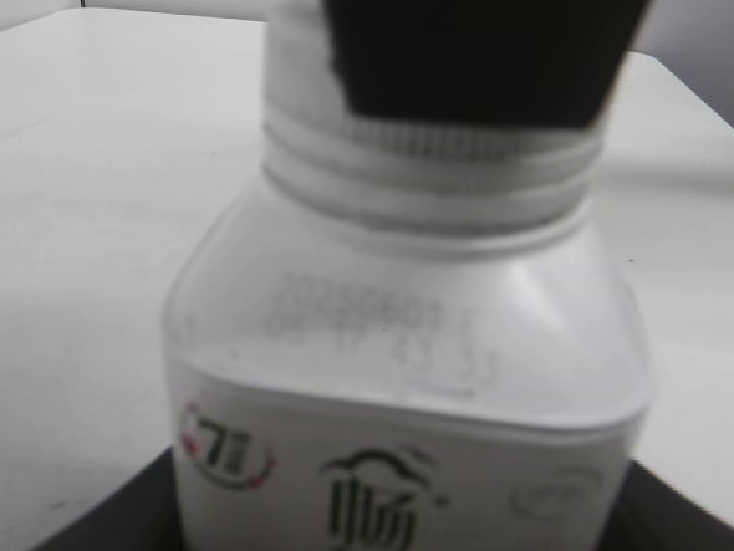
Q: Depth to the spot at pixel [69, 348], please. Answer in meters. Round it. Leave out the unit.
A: 0.18
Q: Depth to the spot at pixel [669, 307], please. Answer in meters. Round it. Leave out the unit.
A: 0.21
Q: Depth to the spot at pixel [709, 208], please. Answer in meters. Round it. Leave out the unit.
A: 0.28
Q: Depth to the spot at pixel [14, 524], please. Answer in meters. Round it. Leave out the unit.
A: 0.13
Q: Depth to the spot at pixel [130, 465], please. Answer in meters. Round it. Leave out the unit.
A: 0.15
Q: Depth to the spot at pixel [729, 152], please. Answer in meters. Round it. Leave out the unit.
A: 0.34
